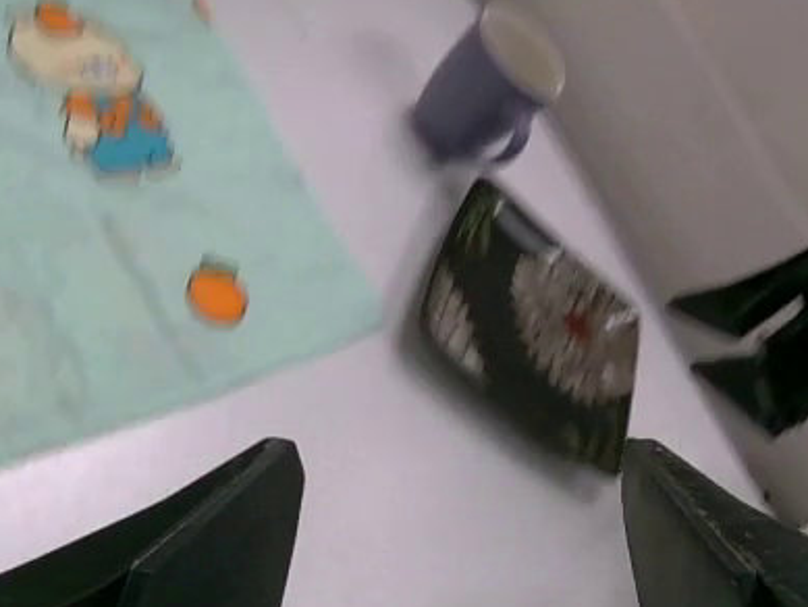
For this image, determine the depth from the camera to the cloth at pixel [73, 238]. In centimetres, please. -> 40.7
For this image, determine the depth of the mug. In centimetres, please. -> 57.8
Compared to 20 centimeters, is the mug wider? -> No.
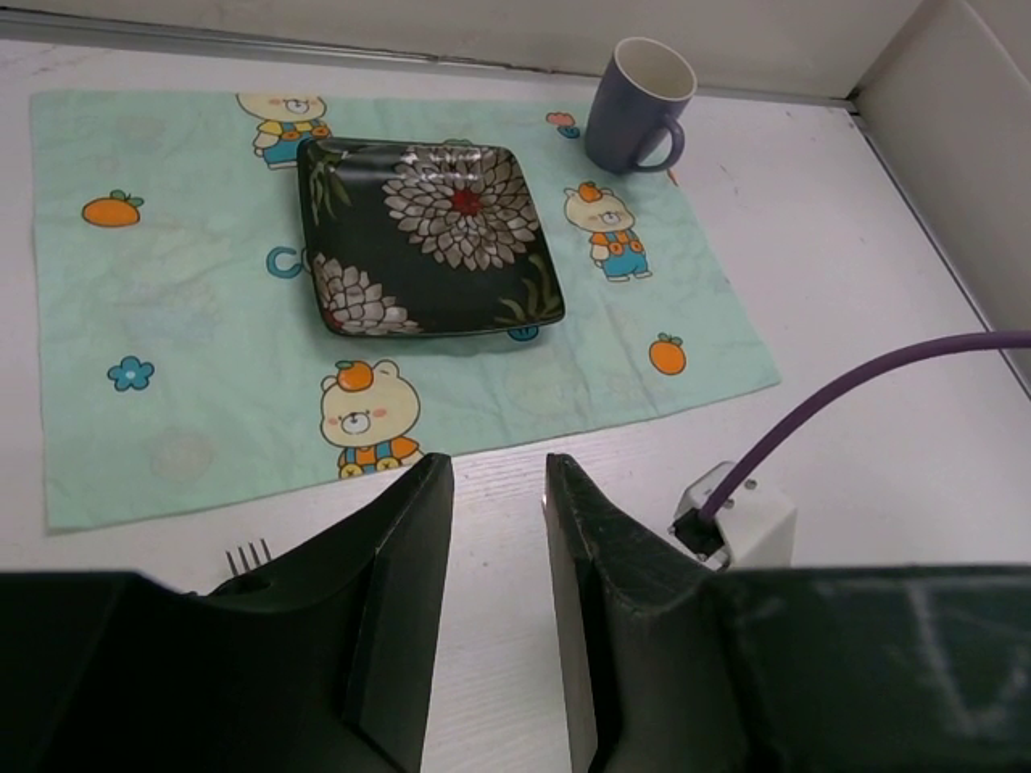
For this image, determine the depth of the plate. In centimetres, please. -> 51.9
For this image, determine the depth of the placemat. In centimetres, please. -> 41.7
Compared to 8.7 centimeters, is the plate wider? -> Yes.
